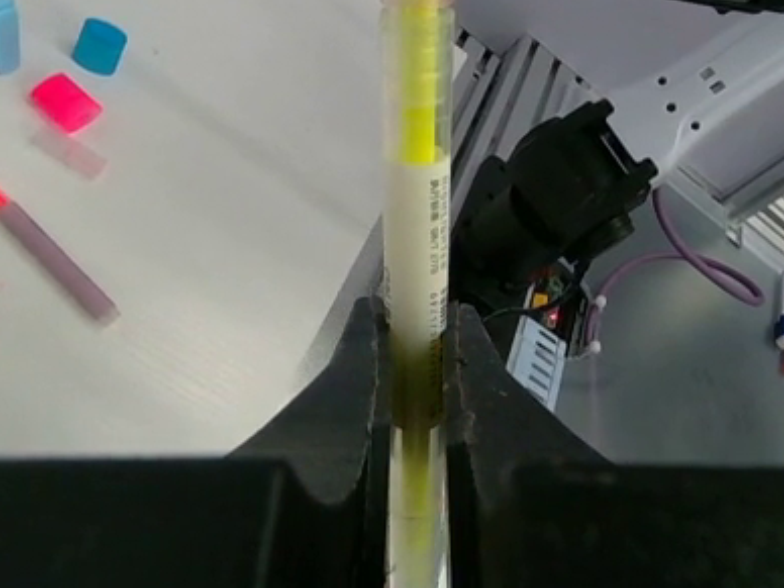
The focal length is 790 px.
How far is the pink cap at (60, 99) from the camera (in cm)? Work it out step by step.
Physical size ~ 3.4 cm
Opposite edges: (41, 83), (87, 122)
Size in the image = sqrt((87 - 41)**2 + (122 - 83)**2) = 60 px
Depth = focal length * physical size / size in the image = 790 * 3.4 / 60 = 44.8 cm
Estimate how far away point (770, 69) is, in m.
0.47
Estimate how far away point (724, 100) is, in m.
0.47
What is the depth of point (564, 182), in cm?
48.9
